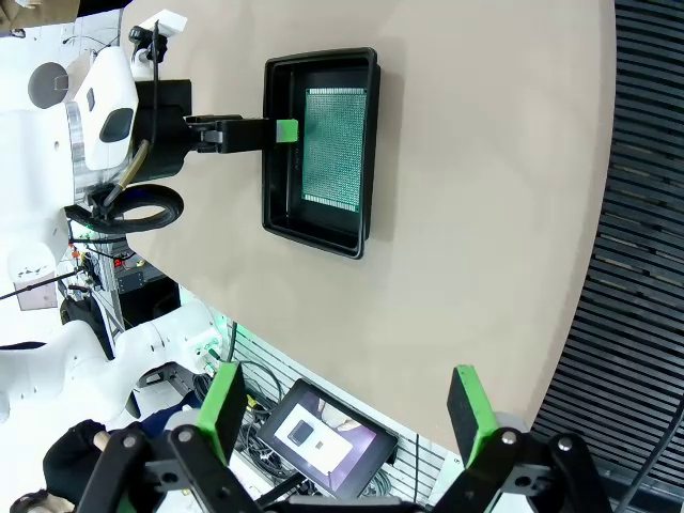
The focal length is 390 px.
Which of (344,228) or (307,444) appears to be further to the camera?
(307,444)

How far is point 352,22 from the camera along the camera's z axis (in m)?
0.312

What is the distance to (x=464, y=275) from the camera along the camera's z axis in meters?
0.315

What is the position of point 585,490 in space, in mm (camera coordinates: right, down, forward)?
(60, 55, 69)

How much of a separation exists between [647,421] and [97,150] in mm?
458

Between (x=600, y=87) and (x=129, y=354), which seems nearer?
(x=600, y=87)

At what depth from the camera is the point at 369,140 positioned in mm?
312

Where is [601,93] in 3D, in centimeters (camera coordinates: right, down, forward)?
(18.0, -12.0, 20.1)

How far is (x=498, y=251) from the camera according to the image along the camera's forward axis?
0.950ft

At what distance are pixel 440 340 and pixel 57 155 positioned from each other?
1.191ft

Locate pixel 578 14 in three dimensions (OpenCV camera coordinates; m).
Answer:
(0.168, -0.179, 0.190)

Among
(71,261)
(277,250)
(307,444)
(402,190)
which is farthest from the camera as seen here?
(71,261)

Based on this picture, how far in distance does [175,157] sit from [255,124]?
77mm

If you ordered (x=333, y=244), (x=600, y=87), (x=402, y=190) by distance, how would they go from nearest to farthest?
(x=600, y=87), (x=402, y=190), (x=333, y=244)

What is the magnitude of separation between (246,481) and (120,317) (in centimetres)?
197.2

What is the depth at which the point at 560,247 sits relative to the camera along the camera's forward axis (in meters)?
0.255

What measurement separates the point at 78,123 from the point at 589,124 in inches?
14.53

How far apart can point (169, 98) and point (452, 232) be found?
26.8 centimetres

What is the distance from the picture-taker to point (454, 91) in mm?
274

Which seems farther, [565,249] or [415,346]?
[415,346]

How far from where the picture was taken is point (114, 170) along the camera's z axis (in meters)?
0.256

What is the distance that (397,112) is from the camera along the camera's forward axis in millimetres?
313

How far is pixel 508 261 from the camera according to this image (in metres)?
0.286
